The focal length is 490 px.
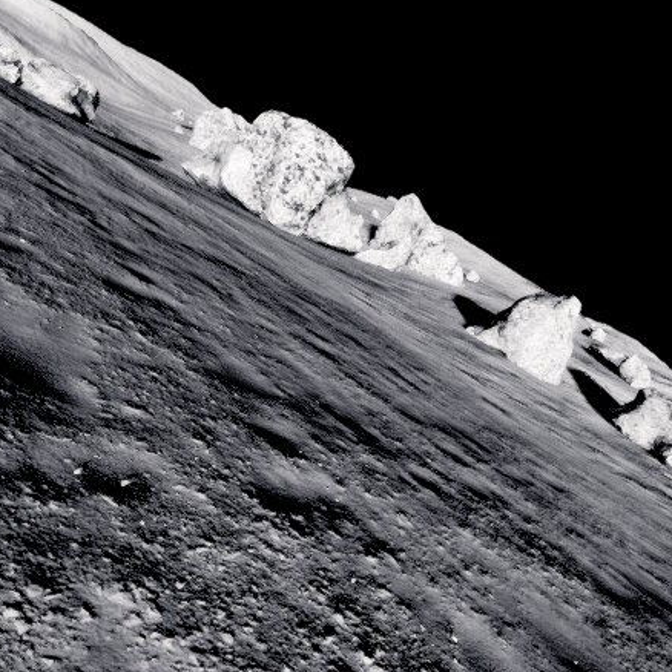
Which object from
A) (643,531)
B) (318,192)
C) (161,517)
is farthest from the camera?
(318,192)

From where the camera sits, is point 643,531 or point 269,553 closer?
point 269,553

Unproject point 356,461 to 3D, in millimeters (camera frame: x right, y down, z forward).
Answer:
(266, 1472, 5785)

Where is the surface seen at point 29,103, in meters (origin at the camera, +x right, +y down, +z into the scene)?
(-13.02, -9.99, 22.30)

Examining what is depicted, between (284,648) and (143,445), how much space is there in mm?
1799

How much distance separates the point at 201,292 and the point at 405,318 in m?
15.0

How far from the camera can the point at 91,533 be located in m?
2.84

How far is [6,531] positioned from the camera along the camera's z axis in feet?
8.49

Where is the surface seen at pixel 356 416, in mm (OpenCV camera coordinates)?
(338, 1204, 7342)

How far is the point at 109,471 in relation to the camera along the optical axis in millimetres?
3366

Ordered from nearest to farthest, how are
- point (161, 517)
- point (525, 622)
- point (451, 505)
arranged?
1. point (161, 517)
2. point (525, 622)
3. point (451, 505)

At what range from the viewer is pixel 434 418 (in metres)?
9.92

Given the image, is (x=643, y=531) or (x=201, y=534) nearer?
(x=201, y=534)

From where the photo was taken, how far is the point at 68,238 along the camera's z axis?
7541 millimetres

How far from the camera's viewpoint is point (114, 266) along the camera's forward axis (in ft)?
24.8

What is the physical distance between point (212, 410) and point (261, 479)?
1.03m

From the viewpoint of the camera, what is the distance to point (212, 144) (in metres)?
40.0

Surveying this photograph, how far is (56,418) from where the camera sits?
3589 mm

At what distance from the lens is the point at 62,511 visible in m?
2.87

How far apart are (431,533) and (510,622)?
3.58ft

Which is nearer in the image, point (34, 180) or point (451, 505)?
point (451, 505)

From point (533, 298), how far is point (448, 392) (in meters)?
16.3

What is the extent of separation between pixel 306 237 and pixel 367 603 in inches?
1365
